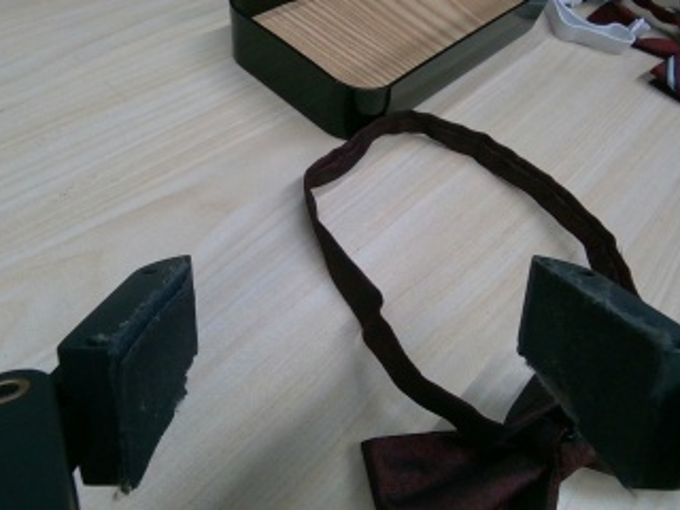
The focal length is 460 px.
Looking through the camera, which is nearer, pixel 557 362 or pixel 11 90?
pixel 557 362

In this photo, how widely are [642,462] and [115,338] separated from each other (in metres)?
0.078

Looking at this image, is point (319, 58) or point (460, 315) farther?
point (319, 58)

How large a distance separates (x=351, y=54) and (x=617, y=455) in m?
0.224

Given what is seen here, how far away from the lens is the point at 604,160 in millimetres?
250

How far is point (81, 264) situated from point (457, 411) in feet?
0.457

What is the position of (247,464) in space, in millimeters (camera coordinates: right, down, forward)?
(-28, 64, 140)

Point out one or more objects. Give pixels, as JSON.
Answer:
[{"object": "dark bow tie", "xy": [462, 468]}]

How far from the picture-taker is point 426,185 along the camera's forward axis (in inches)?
8.51

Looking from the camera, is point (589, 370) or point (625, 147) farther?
point (625, 147)

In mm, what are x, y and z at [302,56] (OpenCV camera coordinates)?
(-17, -88, 204)

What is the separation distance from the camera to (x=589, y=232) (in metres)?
0.205

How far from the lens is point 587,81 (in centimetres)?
28.9

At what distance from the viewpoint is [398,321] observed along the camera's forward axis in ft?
0.577

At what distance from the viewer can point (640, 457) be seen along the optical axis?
0.228 ft

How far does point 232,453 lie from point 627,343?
11.4 cm

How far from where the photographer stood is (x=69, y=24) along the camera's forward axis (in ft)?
0.772

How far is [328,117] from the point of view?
0.709 feet
